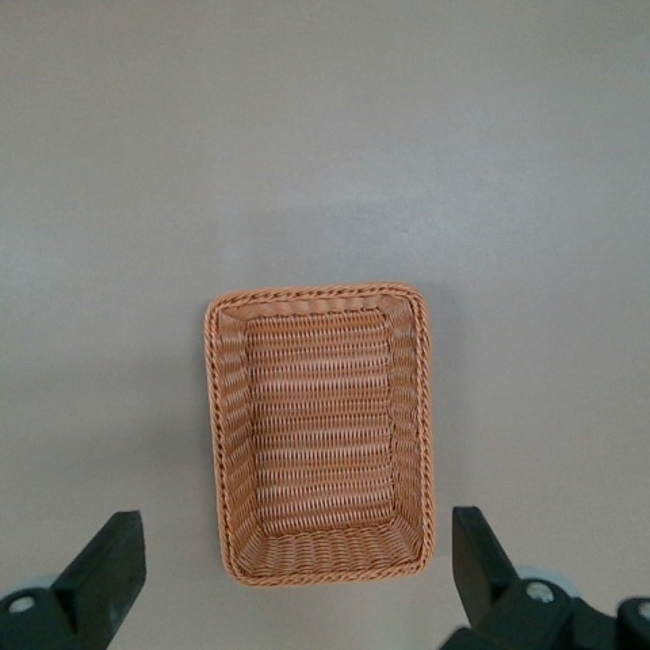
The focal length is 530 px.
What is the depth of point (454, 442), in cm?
64.5
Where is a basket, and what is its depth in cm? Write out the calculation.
Pixel: (320, 435)
Opposite edges: (313, 289), (332, 579)
Size in pixels = sqrt((332 - 313)^2 + (579 - 289)^2) = 291 px
True size: about 32.4 cm
Distance from the camera = focal length * true size / size in pixels = 530 * 32.4 / 291 = 59.0 cm
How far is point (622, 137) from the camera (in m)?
0.614
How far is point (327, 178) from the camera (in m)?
0.614
